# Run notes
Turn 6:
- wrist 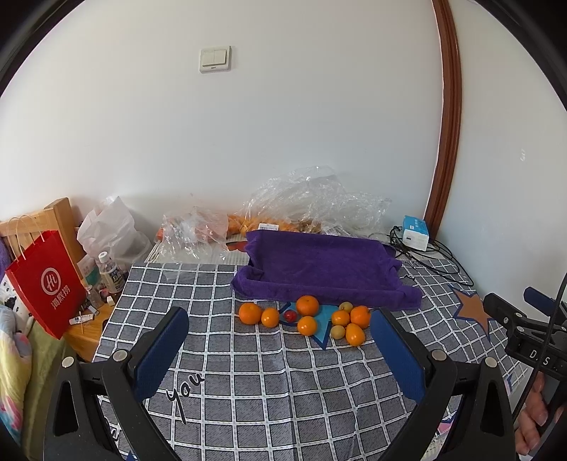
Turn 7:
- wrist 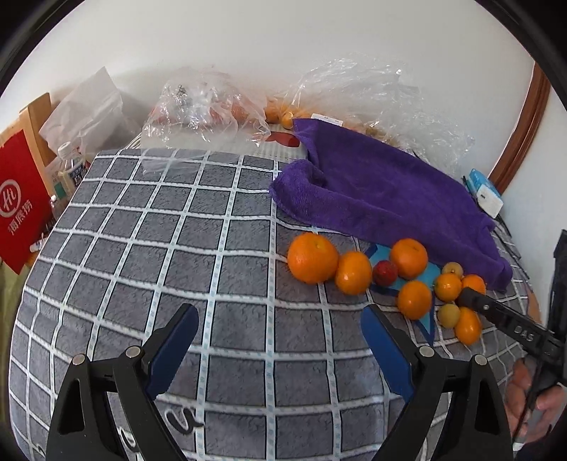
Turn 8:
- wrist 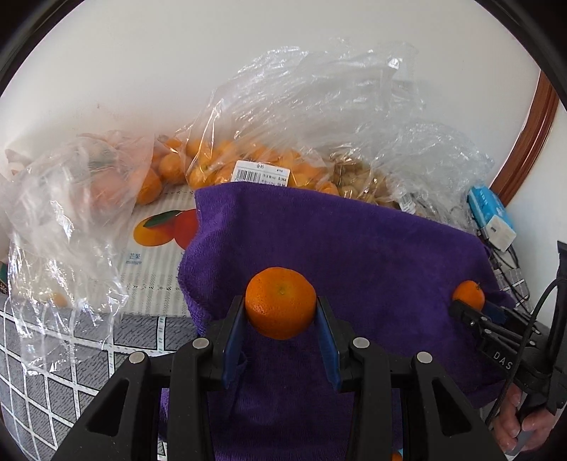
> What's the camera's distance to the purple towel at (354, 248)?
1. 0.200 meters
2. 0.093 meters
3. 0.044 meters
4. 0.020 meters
1.
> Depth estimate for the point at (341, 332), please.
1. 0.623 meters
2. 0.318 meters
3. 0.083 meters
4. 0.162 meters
3.
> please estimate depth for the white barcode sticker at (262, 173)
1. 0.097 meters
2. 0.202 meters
2.
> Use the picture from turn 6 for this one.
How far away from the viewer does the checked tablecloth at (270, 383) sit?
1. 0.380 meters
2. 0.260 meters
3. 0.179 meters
2.
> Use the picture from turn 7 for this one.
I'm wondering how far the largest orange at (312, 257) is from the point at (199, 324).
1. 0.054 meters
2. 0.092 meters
2.
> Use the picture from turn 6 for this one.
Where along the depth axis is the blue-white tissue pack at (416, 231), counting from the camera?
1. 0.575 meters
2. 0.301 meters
1.
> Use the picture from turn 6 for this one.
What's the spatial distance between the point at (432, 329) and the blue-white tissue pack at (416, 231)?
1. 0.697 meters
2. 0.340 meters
2.
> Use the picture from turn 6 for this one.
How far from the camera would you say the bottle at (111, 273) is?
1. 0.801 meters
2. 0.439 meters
2.
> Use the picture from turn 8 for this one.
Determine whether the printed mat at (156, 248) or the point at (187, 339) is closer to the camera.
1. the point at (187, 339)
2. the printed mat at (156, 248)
1.
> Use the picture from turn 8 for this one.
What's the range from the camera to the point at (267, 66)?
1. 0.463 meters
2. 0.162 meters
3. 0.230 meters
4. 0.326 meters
2.
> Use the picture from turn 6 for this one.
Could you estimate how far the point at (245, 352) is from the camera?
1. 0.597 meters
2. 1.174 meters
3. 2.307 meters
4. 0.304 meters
4.
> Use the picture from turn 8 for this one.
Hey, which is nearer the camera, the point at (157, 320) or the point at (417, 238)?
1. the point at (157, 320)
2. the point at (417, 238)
1.
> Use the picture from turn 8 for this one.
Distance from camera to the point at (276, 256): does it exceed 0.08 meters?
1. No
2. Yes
2.
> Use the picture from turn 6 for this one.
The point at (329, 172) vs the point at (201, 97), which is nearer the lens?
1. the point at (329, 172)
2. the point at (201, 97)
2.
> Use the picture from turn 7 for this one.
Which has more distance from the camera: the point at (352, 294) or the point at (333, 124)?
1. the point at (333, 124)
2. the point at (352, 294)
1.
